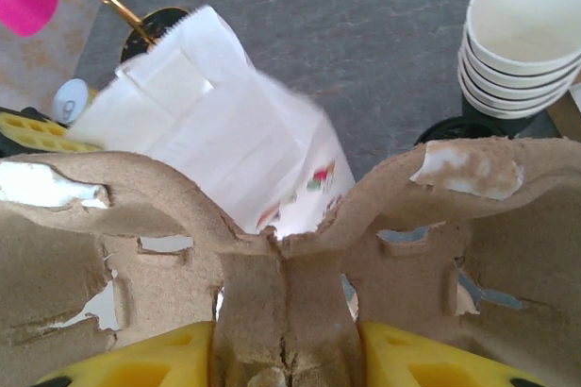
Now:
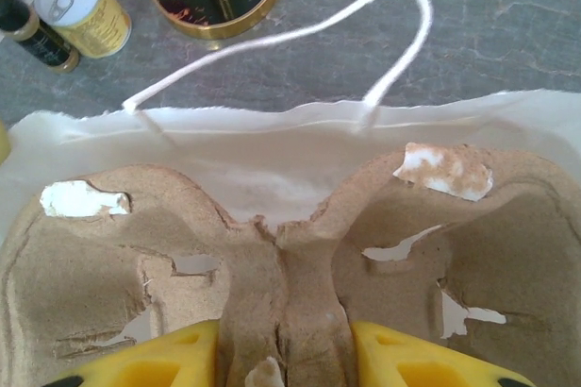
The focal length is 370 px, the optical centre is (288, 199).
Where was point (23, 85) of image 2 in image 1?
hidden
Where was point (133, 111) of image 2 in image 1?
hidden
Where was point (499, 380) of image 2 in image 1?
on the gripper
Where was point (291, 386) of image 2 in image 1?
moved
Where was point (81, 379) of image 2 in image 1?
on the gripper
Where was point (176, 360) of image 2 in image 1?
on the gripper
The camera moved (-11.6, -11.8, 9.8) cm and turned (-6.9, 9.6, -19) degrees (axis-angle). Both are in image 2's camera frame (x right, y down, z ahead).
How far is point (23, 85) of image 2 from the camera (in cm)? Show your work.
In image 1: hidden, so can't triangulate
Estimated depth ≈ 44.3 cm
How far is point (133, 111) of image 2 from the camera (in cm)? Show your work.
In image 1: hidden, so can't triangulate
Estimated depth ≈ 42.1 cm
